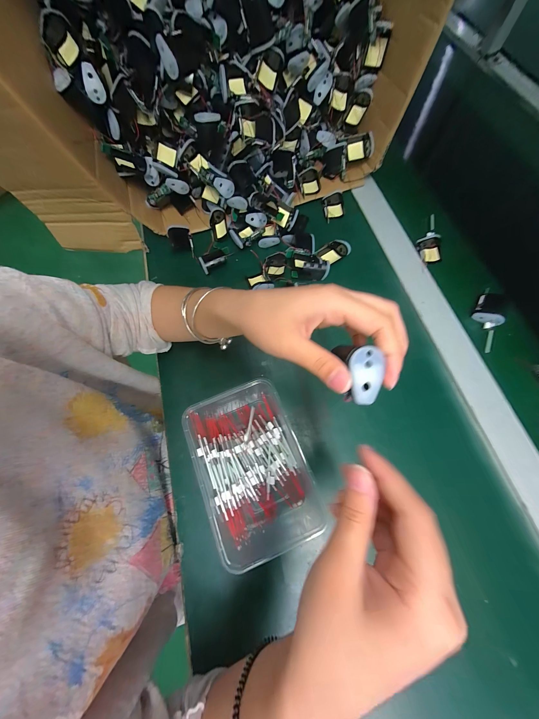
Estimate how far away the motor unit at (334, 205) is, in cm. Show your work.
Opposite edges: (333, 193), (333, 219)
Actual size ≈ 4.7 cm
Apparent size = 219 - 193 = 26 px
Focal length ≈ 240 px
Depth = focal length · actual size / apparent size = 240 · 4.7 / 26 = 43.4 cm
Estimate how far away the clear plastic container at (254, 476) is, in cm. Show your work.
Opposite edges: (218, 395), (280, 556)
Actual size ≈ 19.8 cm
Apparent size = √((280 - 218)² + (556 - 395)²) = 173 px
Depth = focal length · actual size / apparent size = 240 · 19.8 / 173 = 27.5 cm
